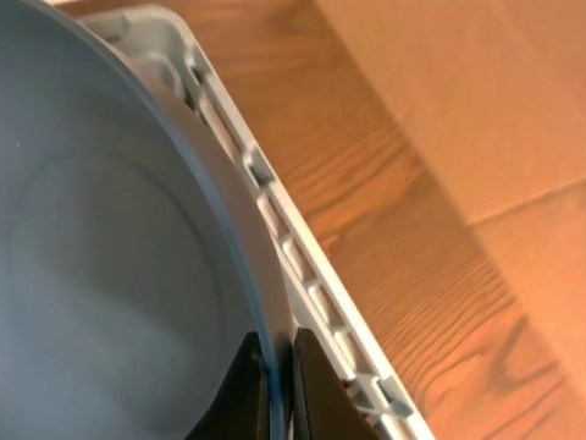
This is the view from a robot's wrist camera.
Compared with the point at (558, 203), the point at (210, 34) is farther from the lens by 59mm.
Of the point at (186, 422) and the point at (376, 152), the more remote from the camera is the point at (376, 152).
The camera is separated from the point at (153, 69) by 335mm.
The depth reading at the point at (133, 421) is 156mm.
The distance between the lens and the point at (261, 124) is 414mm.
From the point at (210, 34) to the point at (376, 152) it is 223mm.
